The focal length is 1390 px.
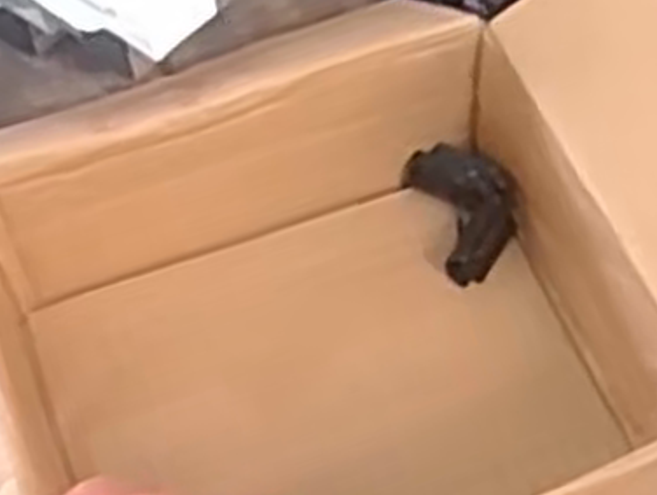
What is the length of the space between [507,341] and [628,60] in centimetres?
18.8

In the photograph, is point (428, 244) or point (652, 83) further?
point (428, 244)

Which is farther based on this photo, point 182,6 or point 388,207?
point 388,207

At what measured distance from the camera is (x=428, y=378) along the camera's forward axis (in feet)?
2.71

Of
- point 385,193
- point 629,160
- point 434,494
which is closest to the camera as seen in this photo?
point 629,160

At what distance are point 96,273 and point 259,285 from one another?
0.10 meters

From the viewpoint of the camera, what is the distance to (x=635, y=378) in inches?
30.46

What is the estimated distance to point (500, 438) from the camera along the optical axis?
81.2 centimetres

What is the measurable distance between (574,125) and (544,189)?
59 mm

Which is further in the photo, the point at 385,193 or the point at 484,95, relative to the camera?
the point at 385,193

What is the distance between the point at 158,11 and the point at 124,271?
17.3 cm

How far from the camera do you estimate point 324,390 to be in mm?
818

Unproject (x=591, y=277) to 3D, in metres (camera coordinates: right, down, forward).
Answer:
(0.149, 0.017, 0.782)

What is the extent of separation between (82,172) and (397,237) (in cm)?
20.2

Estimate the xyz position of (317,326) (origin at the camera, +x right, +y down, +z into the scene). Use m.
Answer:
(-0.007, 0.047, 0.833)

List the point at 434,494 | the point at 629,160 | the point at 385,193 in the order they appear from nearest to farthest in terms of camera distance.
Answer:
the point at 629,160 < the point at 434,494 < the point at 385,193

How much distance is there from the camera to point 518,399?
819mm

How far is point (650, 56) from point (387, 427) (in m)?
0.26

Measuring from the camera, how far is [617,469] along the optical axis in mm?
645

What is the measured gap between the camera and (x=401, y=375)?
824 millimetres

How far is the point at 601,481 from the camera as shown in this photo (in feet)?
2.11

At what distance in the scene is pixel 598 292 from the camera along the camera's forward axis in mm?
783

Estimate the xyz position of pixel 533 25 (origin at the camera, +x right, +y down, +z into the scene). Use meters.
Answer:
(0.115, -0.124, 0.779)
